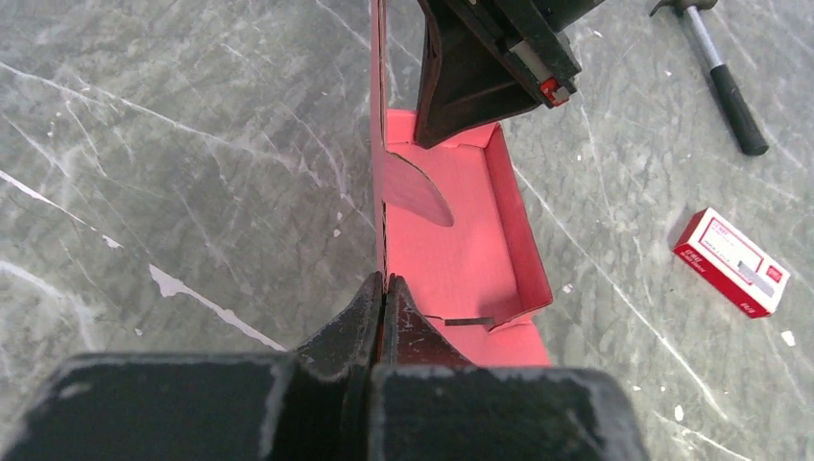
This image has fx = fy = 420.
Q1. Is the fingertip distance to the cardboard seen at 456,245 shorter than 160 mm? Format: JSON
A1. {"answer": true}

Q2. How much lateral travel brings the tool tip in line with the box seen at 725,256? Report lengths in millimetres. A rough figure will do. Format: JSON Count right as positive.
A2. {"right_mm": 216}

